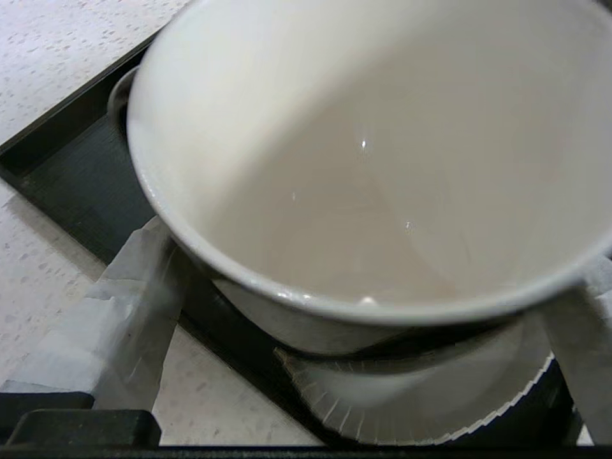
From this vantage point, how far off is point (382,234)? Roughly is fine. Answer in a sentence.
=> The estimated depth of point (382,234) from the camera is 15 centimeters.
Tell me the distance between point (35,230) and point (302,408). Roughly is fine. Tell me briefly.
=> Straight-line distance, point (35,230) to point (302,408): 15 centimeters.
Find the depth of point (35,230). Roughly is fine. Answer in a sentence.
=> The scene depth at point (35,230) is 19 centimeters.
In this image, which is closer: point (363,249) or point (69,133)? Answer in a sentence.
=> In this photo, of point (363,249) and point (69,133), the one closer to the camera is point (363,249).
